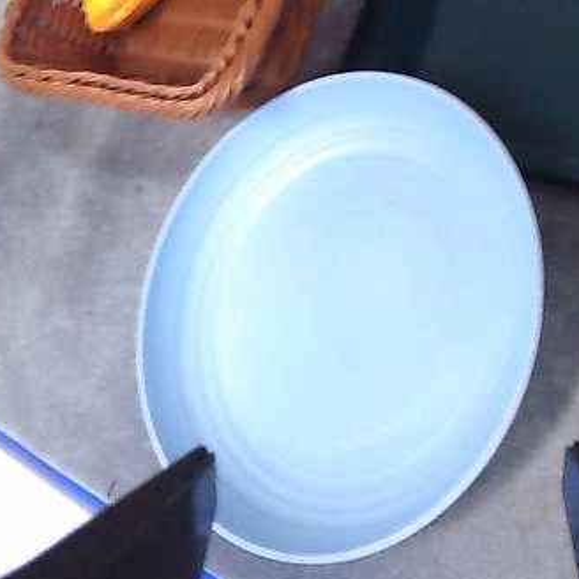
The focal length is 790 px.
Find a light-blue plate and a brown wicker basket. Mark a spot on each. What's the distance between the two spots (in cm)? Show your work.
Light-blue plate: at (341, 315), depth ≈ 34.6 cm
Brown wicker basket: at (230, 60), depth ≈ 33.9 cm
Difference in the image plane ≈ 11.8 cm
Depth difference = 34.6 − 33.9 = 0.7 cm
Total distance = √(difference in the image plane² + depth difference²) = √(11.8² + 0.7²) = 11.8 cm
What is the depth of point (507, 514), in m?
0.285
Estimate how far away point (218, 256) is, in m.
0.384
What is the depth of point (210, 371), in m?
0.373
